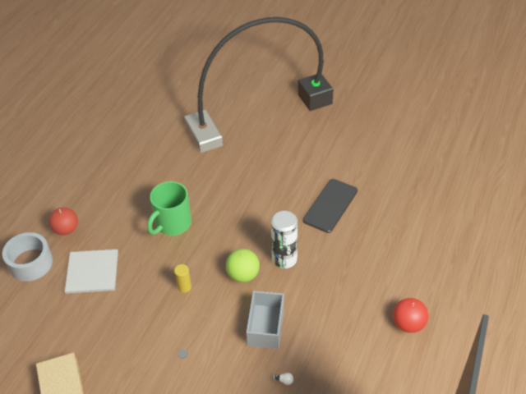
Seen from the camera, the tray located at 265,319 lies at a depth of 1.55 meters.
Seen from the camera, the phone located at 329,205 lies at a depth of 1.73 meters.
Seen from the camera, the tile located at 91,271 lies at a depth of 1.63 meters.
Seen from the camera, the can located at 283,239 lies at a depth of 1.55 meters.
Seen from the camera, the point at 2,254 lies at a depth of 1.61 meters.
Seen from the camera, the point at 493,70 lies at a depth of 2.04 meters.
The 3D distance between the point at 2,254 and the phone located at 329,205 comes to 0.71 meters.
